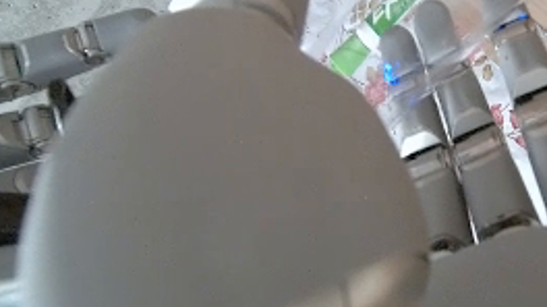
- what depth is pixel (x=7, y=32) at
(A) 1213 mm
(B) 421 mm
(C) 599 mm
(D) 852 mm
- (D) 852 mm
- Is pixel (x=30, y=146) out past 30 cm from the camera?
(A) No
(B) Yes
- (A) No
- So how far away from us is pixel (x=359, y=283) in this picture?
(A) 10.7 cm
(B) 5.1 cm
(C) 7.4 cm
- (B) 5.1 cm
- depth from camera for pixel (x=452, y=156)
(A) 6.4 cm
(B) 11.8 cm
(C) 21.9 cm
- (B) 11.8 cm
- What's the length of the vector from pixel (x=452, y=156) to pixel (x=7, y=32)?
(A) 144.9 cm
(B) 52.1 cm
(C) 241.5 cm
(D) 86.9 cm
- (D) 86.9 cm
